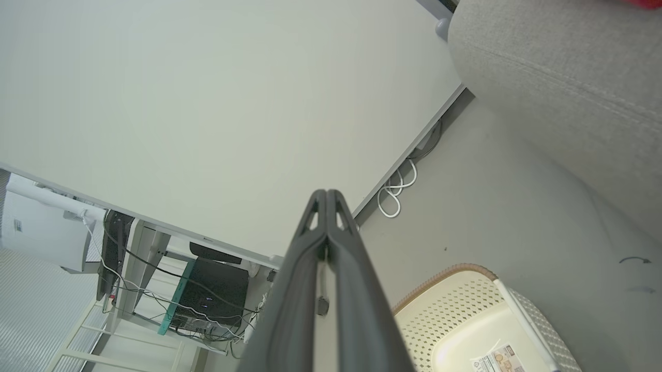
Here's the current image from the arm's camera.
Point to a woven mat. Not in this picture.
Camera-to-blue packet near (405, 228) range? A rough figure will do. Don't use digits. No blue packet visible.
